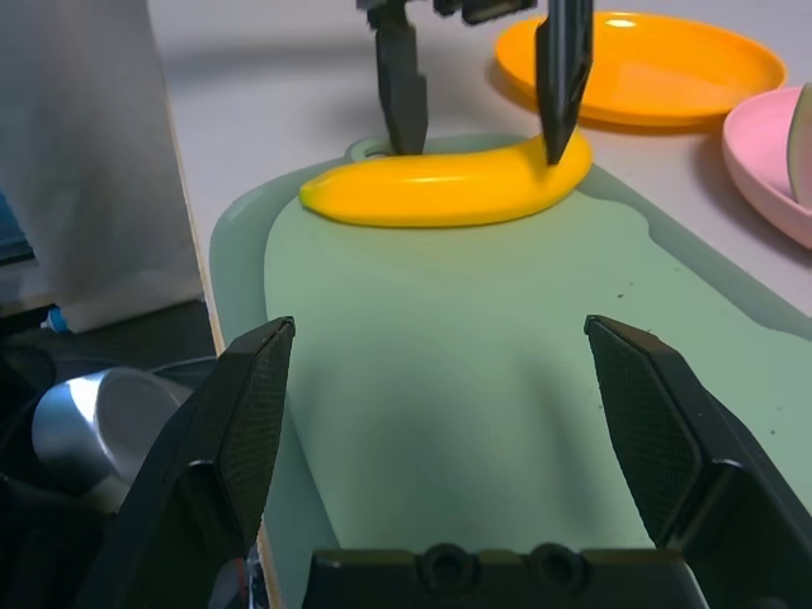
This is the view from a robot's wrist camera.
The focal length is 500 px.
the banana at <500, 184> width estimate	36 mm
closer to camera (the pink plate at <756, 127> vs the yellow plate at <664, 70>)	the pink plate
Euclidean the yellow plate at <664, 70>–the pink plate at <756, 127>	117 mm
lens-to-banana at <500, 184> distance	243 mm
